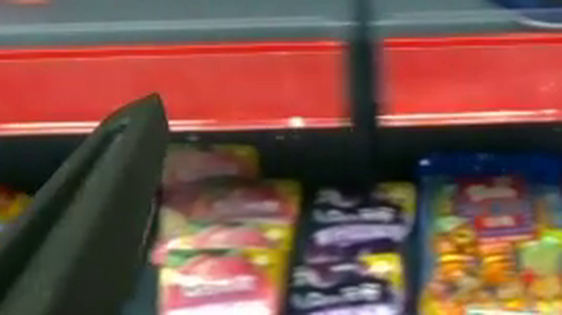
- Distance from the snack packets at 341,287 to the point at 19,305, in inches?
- About 23.2 inches apart.
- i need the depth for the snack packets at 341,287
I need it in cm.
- Roughly 66.0 centimeters from the viewpoint.
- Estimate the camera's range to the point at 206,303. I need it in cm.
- Roughly 65.3 centimeters.
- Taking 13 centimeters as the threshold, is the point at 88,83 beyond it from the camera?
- Yes
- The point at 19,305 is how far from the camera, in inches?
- 3.4 inches, roughly.
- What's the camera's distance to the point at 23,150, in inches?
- The depth is 32.3 inches.
